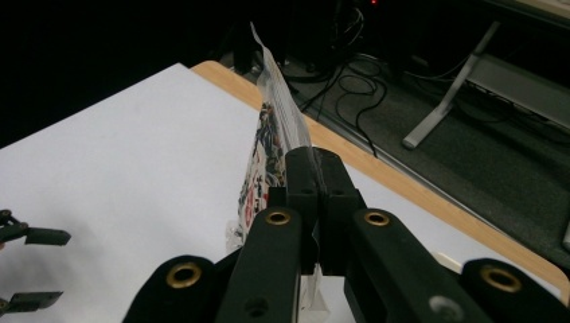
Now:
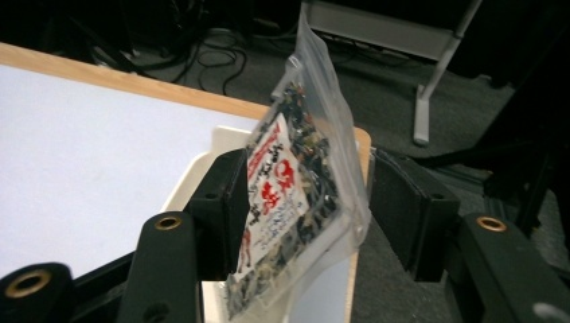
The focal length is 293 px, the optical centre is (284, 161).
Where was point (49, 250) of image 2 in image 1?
hidden
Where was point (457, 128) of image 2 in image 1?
out of view
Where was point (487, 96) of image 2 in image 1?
out of view
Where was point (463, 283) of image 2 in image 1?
on the gripper
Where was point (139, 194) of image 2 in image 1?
hidden
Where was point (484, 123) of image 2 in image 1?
out of view
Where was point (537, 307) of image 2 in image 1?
on the gripper
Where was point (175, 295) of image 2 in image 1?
on the gripper
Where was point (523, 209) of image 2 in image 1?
out of view
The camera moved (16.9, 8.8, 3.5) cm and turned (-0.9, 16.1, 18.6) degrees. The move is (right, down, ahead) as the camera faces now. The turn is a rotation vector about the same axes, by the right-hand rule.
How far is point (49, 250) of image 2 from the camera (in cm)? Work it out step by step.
Same point in image 1: hidden, so can't triangulate
Depth ~ 30.9 cm
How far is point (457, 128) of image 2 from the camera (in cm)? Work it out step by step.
Same point in image 1: out of view, so can't triangulate
Depth ~ 149.0 cm
